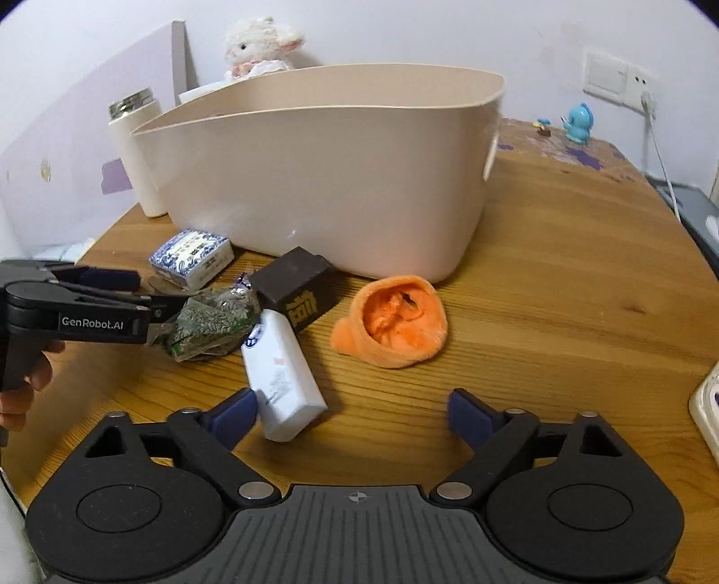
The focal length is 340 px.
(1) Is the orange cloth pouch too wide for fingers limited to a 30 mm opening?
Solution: Yes.
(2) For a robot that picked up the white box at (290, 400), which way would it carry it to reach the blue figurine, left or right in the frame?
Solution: right
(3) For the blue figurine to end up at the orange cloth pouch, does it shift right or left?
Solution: left
